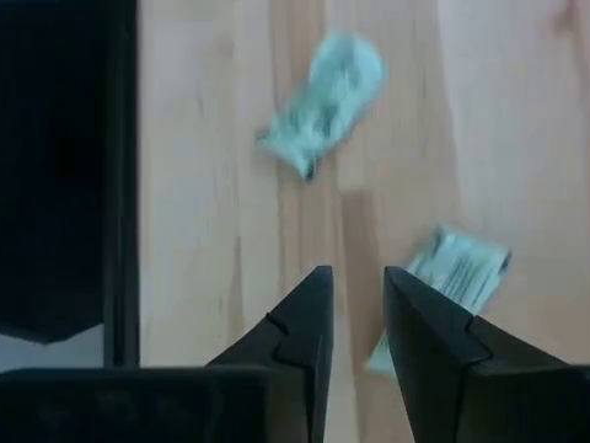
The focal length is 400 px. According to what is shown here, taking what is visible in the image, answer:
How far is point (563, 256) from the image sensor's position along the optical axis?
12.0 cm

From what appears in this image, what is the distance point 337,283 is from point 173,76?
4.85 inches

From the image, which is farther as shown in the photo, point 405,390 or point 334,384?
point 334,384

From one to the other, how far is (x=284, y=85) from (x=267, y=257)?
7.2 cm

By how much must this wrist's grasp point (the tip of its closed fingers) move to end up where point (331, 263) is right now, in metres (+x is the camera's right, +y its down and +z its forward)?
(-0.006, -0.002, 0.042)

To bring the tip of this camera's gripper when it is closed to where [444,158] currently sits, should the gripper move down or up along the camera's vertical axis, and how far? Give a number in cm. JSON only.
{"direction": "up", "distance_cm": 4.1}

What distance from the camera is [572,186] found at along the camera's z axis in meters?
0.121

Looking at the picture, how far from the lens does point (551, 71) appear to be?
0.418 ft

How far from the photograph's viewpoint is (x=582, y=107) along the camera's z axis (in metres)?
0.123

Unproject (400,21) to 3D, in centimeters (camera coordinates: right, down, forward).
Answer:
(4.1, -7.7, 15.1)

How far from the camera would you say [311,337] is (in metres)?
0.068

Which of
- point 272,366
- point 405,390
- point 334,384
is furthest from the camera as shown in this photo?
point 334,384

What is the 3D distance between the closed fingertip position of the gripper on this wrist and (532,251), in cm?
6.0

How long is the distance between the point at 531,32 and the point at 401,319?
0.114 m

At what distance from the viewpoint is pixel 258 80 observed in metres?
0.173

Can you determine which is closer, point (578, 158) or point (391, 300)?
point (391, 300)

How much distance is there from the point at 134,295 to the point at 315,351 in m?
0.143

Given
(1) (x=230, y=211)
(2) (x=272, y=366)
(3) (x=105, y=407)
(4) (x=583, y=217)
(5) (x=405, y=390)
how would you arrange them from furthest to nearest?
(1) (x=230, y=211) > (4) (x=583, y=217) > (5) (x=405, y=390) > (2) (x=272, y=366) > (3) (x=105, y=407)

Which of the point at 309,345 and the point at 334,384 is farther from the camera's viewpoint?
the point at 334,384

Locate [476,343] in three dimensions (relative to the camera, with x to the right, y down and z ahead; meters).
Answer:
(0.030, 0.020, 0.064)

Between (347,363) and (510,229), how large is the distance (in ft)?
0.241

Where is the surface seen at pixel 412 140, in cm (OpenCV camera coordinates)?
(4.3, -3.0, 14.4)

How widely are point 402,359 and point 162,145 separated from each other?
14.6cm

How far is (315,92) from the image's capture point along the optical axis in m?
0.154

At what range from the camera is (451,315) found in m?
0.074

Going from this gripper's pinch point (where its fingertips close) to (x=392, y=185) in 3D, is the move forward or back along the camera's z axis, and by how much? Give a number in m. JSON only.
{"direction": "forward", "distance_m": 0.037}

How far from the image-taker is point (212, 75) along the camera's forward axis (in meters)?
0.182
